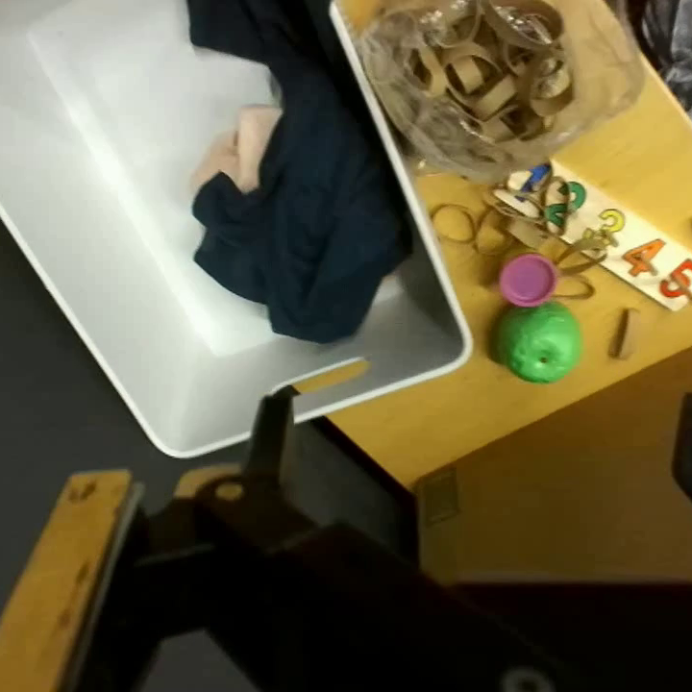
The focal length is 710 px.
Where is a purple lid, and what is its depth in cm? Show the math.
Position in the image: (529, 279)
Endpoints: (499, 280), (557, 280)
Apparent size = 557 - 499 = 58 px
Physical size ≈ 5.2 cm
Distance = focal length · physical size / apparent size = 710 · 5.2 / 58 = 63.7 cm
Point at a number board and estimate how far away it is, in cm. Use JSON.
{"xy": [632, 246], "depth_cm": 65.6}
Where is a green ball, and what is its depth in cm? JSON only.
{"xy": [540, 343], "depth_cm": 64.1}
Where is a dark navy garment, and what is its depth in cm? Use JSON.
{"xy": [326, 222], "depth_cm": 52.9}
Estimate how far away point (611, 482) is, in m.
0.63
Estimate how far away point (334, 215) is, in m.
0.53
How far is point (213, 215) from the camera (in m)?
0.57
